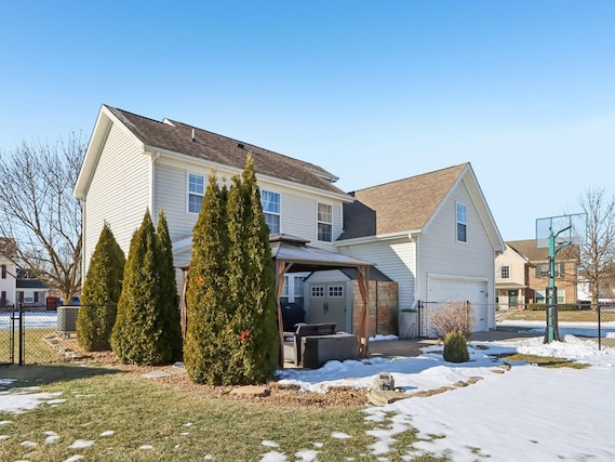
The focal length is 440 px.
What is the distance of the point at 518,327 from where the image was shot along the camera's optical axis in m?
21.9

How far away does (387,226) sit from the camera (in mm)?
17502

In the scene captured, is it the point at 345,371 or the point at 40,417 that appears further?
the point at 345,371

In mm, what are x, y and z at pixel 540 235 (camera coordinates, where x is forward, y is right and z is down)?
(15708, 8215, 152)

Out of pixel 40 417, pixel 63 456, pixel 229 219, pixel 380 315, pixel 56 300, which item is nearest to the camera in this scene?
pixel 63 456

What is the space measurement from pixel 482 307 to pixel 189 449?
17.9 meters

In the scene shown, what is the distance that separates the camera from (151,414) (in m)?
5.58

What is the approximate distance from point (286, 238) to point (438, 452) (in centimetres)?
635

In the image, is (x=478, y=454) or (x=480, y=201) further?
(x=480, y=201)

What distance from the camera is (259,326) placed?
305 inches

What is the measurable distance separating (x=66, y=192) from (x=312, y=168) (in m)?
12.9

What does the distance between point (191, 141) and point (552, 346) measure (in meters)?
13.2

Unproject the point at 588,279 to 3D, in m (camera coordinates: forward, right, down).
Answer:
(31.52, 19.77, 3.43)

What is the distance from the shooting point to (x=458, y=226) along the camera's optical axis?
18792 millimetres

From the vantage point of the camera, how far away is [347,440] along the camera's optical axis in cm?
469

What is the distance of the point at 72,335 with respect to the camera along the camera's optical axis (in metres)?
14.6

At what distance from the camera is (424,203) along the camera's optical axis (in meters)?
17.6

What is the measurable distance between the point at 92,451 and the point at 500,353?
1054 cm

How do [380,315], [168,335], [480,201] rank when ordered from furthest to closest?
[480,201]
[380,315]
[168,335]

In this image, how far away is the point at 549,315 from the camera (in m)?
13.7

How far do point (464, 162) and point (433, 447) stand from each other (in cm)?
1605

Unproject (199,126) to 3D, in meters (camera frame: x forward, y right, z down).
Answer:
(19.04, -4.76, -4.61)

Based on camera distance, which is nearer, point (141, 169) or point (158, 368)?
point (158, 368)
